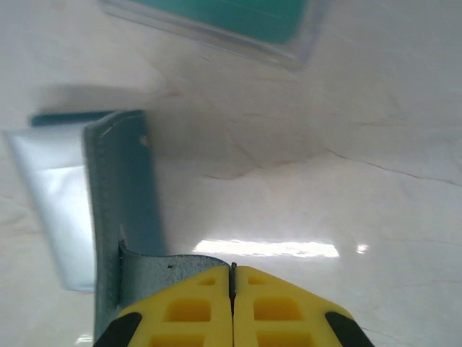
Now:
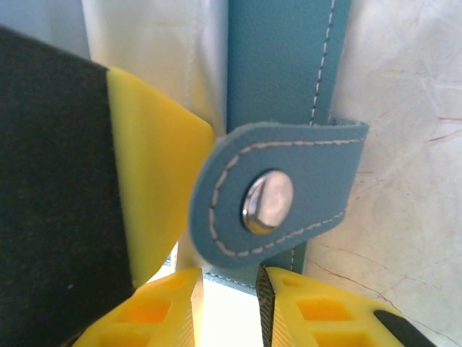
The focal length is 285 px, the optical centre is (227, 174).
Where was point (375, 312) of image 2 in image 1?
on the gripper
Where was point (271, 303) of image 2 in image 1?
on the gripper
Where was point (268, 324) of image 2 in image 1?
on the gripper
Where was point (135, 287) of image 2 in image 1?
on the gripper
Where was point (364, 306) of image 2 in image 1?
on the gripper
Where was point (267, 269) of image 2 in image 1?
on the gripper
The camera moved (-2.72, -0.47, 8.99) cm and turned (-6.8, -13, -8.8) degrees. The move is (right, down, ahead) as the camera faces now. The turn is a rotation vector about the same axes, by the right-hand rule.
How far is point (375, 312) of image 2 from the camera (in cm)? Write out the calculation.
Match in image 1: it moves with the camera, so can't triangulate
Depth ≈ 6.1 cm
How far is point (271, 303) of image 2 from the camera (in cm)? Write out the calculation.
Match in image 1: it moves with the camera, so can't triangulate
Depth ≈ 7.2 cm
